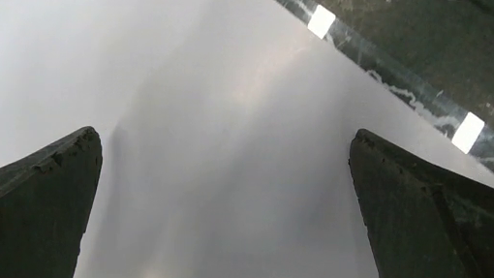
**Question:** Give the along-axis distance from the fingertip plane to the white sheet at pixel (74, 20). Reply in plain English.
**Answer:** 5.0 centimeters in the pointing direction.

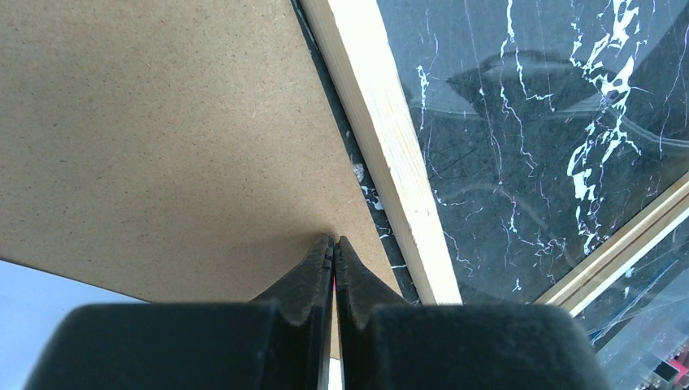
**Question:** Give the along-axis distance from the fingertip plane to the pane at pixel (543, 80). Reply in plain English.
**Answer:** 7.6 centimeters in the pointing direction.

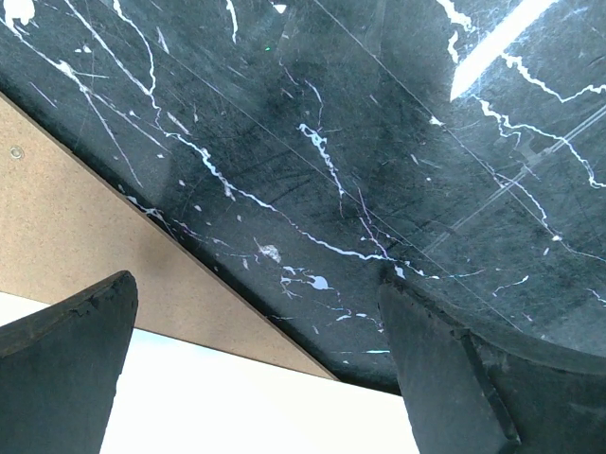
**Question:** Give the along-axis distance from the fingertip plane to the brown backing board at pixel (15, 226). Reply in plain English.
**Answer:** 1.8 centimeters in the pointing direction.

